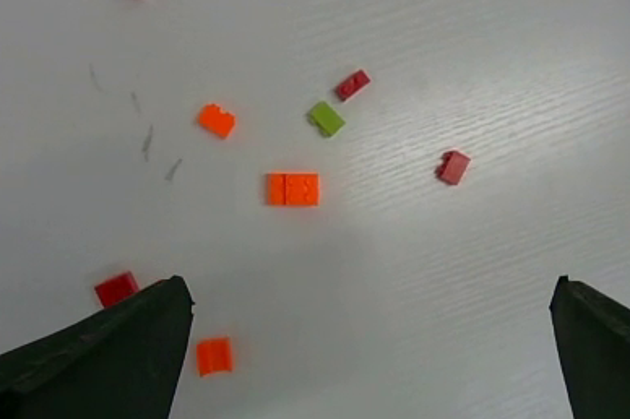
> With x set to the orange lego seen at 213,351's center column, would img[:, :x] contain the green brick seen at 323,117's center?
no
> If someone at the camera is told to take the leftmost of the two, which do they pick, the orange lego seen at 213,351 or the green brick seen at 323,117?
the orange lego
> If y counts upward from the bottom of the image, does min(y of the green brick seen at 323,117, y of the orange double brick seen at 288,189) equal the y of the green brick seen at 323,117?
no
